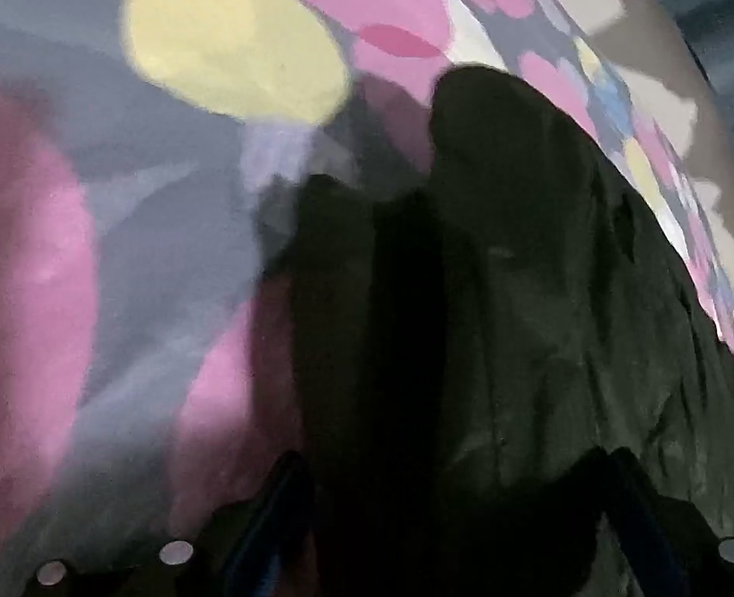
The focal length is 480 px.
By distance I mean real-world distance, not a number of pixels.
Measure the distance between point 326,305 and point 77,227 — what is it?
0.227 ft

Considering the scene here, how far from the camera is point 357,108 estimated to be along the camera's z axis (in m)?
0.184

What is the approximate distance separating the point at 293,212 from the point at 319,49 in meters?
0.084

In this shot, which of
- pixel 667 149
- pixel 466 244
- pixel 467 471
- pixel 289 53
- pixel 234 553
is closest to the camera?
pixel 234 553

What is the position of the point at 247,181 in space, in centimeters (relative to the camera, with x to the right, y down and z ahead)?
(-3.6, -3.4, 13.7)

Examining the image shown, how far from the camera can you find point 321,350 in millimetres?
126

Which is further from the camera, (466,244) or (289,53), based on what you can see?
(289,53)

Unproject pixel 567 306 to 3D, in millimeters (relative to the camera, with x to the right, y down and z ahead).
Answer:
(52, 2, 120)

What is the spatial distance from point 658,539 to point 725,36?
78.9 cm

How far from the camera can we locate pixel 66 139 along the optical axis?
0.338 ft

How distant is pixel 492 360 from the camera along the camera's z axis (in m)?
0.105

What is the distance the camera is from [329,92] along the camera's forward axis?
0.578 feet

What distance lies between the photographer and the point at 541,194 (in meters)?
0.135

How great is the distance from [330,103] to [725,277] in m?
1.023

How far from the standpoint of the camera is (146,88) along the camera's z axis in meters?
0.123

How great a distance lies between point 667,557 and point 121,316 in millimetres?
124

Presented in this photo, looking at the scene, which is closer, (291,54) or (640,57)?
(291,54)

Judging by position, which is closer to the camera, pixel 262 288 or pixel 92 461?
pixel 92 461

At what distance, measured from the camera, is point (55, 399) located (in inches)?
3.36

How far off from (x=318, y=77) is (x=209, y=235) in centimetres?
8.8

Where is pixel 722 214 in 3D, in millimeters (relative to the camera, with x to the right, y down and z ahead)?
(904, -243, 991)

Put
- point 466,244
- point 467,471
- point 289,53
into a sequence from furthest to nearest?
1. point 289,53
2. point 466,244
3. point 467,471

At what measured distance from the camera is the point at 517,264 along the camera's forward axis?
0.119m
